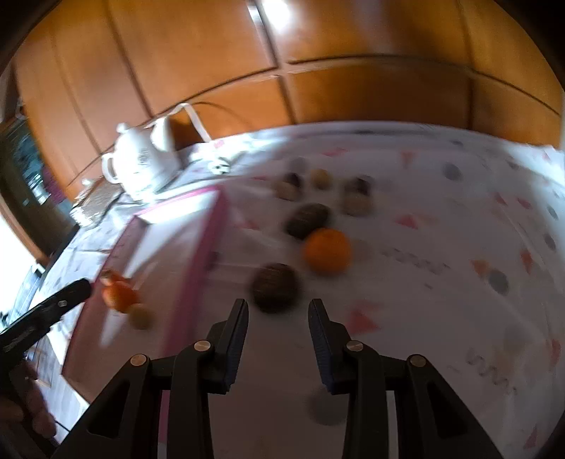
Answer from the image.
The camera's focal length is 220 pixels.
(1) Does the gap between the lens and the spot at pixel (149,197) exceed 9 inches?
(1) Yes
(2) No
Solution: 1
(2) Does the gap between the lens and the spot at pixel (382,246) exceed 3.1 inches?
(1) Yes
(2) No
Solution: 1
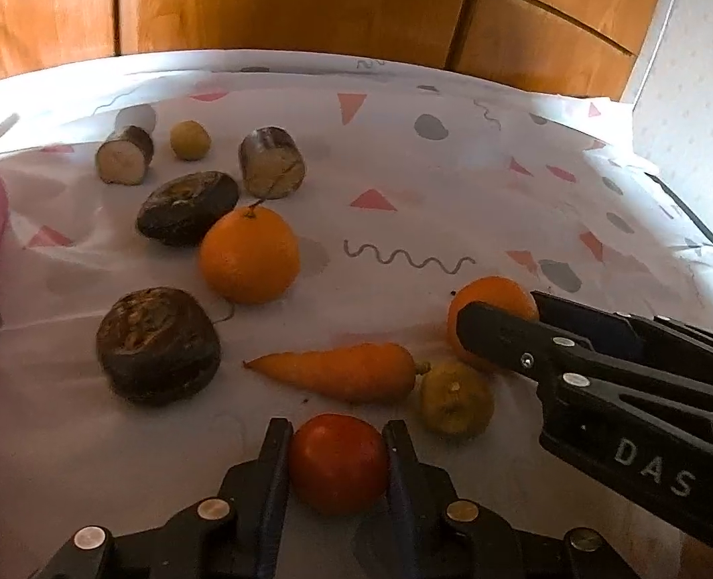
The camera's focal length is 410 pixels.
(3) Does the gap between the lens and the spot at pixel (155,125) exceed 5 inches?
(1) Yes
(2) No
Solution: 1
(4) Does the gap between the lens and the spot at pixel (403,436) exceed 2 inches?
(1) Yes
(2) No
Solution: 1
